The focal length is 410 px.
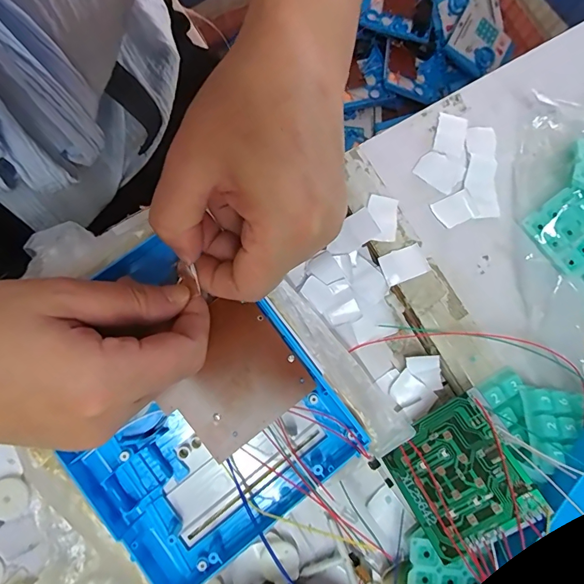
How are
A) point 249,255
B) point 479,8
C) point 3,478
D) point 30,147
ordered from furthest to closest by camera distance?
point 479,8, point 3,478, point 30,147, point 249,255

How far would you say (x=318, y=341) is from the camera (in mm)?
243

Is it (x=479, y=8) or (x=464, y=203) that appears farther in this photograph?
(x=479, y=8)

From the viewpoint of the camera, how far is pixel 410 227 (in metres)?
0.273

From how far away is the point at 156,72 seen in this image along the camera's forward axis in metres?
0.325

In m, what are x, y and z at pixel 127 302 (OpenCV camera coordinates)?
(-0.073, 0.005, 0.183)

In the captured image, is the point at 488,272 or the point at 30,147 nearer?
the point at 30,147

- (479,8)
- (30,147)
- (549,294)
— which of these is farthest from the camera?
(479,8)

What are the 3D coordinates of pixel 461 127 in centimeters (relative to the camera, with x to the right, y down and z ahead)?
(11.7, -11.3, 28.4)

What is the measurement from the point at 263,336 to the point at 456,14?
3.587ft

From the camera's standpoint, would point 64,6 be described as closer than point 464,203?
Yes

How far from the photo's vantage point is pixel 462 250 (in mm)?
274

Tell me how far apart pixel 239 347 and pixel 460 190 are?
0.180 metres

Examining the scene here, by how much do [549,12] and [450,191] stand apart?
3.156ft

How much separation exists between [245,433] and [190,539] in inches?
2.52

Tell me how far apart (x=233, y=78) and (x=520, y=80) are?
238 millimetres

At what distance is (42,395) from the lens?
14.8 cm

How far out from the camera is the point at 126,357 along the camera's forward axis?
15.9cm

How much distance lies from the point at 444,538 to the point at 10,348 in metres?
0.242

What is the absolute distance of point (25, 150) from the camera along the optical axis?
0.685 ft

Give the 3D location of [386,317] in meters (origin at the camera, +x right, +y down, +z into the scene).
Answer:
(0.063, 0.017, 0.275)

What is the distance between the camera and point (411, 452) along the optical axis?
255 millimetres

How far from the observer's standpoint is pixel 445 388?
10.82 inches
